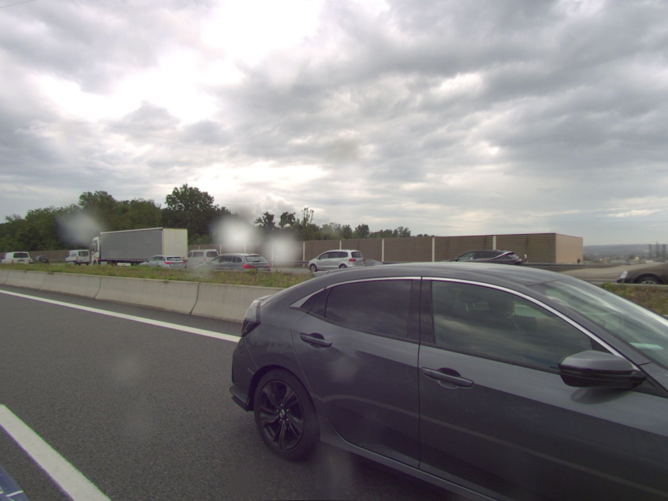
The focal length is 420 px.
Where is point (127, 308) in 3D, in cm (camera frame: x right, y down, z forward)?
(-600, 163, 1184)

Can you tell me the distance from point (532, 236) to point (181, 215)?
53.3 meters

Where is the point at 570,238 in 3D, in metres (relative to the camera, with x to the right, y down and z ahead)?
(16.29, -0.80, 29.71)

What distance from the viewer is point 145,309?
11.6 metres

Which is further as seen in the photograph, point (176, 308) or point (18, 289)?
point (18, 289)

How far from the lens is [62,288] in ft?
52.9

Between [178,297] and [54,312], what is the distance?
11.1 ft

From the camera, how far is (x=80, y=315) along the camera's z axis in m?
10.7

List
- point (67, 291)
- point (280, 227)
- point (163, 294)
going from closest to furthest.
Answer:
point (163, 294)
point (67, 291)
point (280, 227)

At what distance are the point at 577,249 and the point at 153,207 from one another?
226 ft

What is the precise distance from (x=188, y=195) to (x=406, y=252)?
4788cm

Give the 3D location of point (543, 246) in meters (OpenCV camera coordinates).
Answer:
(14.96, -0.29, 30.71)

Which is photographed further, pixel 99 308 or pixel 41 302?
pixel 41 302

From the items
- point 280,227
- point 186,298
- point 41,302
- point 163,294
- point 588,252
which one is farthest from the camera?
point 280,227

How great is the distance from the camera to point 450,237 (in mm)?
35012

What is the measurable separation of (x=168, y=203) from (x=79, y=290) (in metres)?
58.9

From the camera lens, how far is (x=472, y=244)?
33841 mm

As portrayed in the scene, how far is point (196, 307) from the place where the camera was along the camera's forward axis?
33.5ft

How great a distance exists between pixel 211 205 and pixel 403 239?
4544 cm

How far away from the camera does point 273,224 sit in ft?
185

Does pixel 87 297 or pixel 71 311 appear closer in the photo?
pixel 71 311

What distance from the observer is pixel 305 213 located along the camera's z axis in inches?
2120

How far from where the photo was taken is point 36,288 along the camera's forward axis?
18.0 m
